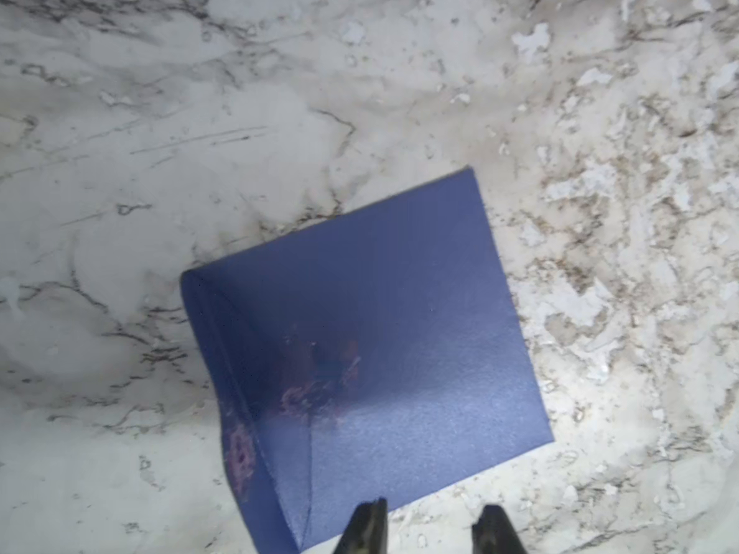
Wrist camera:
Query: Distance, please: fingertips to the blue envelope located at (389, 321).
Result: 78 mm.
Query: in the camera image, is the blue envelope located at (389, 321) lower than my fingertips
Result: No.
